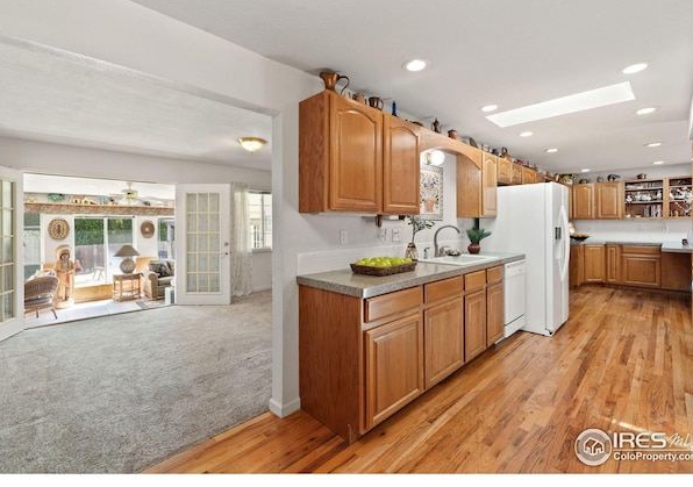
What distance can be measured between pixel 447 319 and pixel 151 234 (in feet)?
31.3

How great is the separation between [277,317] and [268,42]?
1747 millimetres

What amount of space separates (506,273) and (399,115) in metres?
1.94

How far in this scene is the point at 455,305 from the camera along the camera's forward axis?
2600 millimetres

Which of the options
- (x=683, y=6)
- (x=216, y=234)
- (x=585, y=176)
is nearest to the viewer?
(x=683, y=6)

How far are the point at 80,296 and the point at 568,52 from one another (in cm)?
950

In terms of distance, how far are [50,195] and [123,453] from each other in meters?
8.29

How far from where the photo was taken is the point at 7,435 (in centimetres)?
199

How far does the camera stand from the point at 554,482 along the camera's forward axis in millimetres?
1544

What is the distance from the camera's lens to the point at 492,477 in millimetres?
1586

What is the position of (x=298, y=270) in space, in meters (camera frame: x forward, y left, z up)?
(2.29, 0.34, -0.18)

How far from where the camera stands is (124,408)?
7.48 ft

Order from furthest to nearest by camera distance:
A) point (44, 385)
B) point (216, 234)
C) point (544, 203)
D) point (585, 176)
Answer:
point (585, 176)
point (216, 234)
point (544, 203)
point (44, 385)

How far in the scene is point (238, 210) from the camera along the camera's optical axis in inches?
241

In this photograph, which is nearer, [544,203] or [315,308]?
[315,308]

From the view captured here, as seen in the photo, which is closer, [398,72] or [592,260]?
[398,72]

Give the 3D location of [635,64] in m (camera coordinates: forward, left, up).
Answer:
(2.28, -2.01, 1.25)

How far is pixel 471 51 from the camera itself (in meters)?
2.11

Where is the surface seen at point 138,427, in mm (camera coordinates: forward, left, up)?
(2058, 1294, -1143)

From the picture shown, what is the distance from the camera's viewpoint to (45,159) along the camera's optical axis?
167 inches

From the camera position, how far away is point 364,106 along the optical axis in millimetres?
2300

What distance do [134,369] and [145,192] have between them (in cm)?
669
